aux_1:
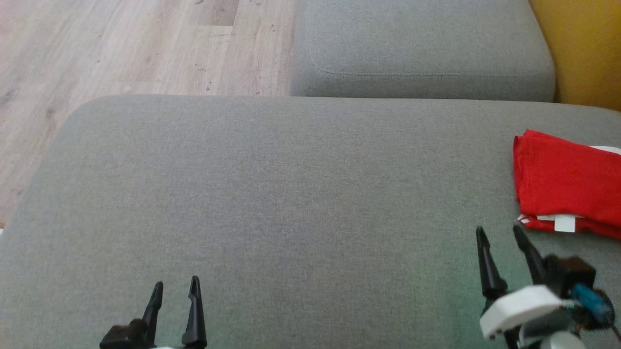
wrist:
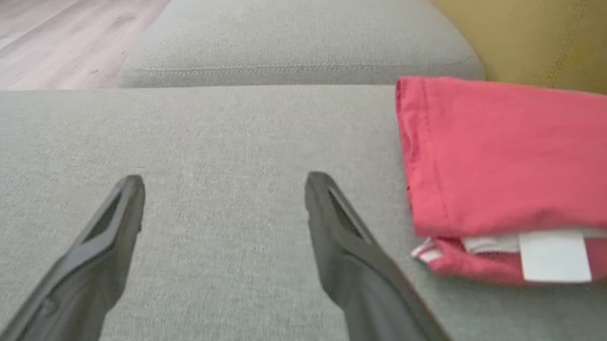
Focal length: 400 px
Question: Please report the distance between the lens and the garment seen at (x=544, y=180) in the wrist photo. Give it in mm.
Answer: ~229 mm

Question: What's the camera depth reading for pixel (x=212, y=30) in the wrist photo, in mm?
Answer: ~619 mm

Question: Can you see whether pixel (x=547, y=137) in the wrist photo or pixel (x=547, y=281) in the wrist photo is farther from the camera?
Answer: Pixel (x=547, y=137) in the wrist photo

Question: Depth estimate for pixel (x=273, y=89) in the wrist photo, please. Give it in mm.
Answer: ~428 mm

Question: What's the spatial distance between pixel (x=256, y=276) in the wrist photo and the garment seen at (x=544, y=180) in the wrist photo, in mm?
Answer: ~155 mm

